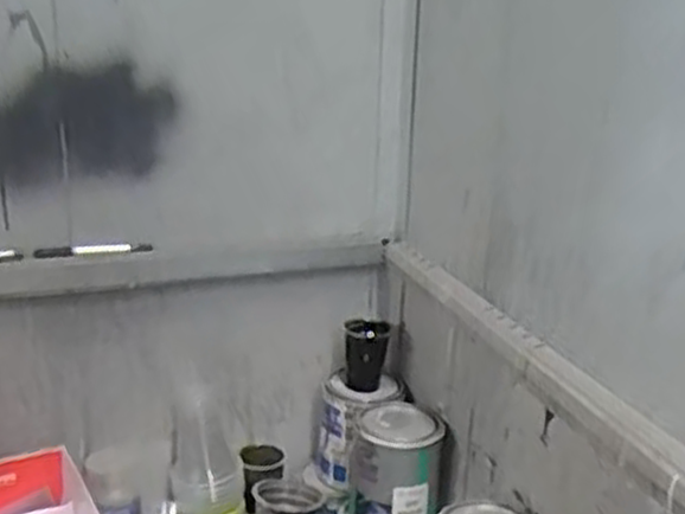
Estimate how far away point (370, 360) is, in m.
1.171
